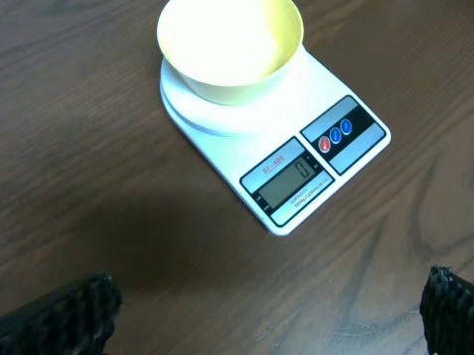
(1) With respect to the gripper, is the pale yellow bowl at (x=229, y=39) located on the left or on the right?
(A) right
(B) left
Solution: B
(2) Is the gripper going to be short of the pale yellow bowl even after moving 20 cm in the direction it points?
(A) No
(B) Yes
Solution: B
(3) If I'm looking through this camera, how far away is the white scale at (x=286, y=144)?
(A) 10.1 cm
(B) 29.1 cm
(C) 17.1 cm
Solution: B
